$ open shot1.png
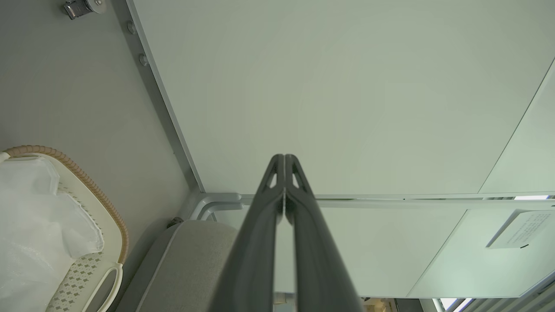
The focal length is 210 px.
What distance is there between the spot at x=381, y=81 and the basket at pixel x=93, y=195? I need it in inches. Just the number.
27.1
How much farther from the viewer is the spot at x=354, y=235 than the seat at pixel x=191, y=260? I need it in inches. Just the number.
12.7
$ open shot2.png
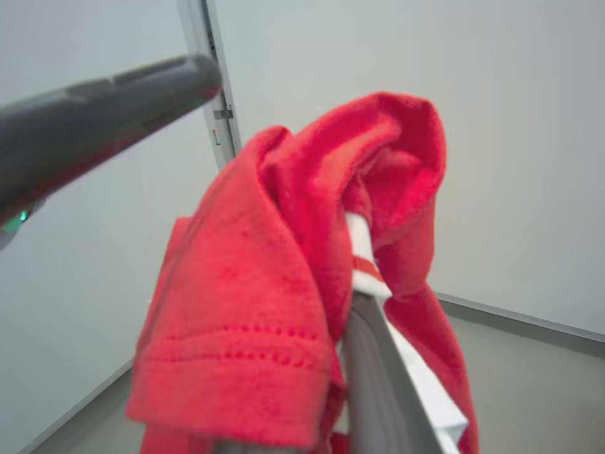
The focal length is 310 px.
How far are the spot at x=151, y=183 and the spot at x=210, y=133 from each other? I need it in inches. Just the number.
7.0
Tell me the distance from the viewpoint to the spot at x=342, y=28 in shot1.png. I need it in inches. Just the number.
20.3
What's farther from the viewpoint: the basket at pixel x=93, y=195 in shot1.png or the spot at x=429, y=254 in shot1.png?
spot at x=429, y=254 in shot1.png
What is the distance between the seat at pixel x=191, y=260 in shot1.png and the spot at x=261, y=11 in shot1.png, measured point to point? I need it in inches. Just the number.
27.5
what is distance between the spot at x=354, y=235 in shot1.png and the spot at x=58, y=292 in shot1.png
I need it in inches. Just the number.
37.0
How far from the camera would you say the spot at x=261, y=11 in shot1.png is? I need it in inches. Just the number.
20.4
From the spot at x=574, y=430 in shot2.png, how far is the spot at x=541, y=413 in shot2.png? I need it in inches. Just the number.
2.0
